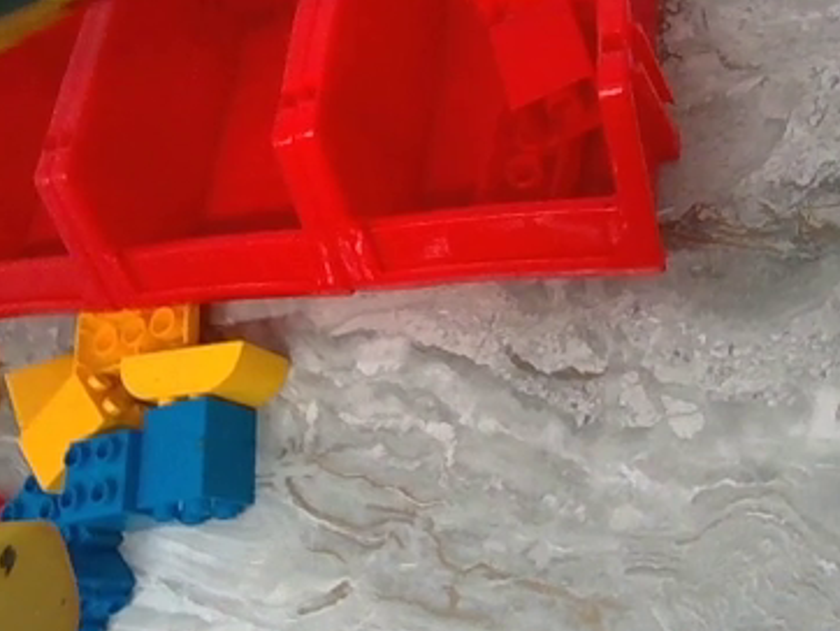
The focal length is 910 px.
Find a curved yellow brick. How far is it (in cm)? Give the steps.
Location: (240, 372)
Endpoints: (121, 368), (286, 376)
Span in pixels = sqrt((286 - 121)^2 + (376 - 368)^2) = 165 px
True span: about 6.8 cm
Depth = focal length * true span / span in pixels = 910 * 6.8 / 165 = 37.5 cm
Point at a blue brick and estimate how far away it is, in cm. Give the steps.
Location: (198, 465)
Endpoints: (194, 523), (202, 398)
Span in pixels = sqrt((202 - 194)^2 + (523 - 398)^2) = 125 px
True span: about 4.8 cm
Depth = focal length * true span / span in pixels = 910 * 4.8 / 125 = 34.9 cm
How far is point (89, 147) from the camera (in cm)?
37.4
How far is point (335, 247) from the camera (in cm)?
33.6
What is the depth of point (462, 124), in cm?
38.2
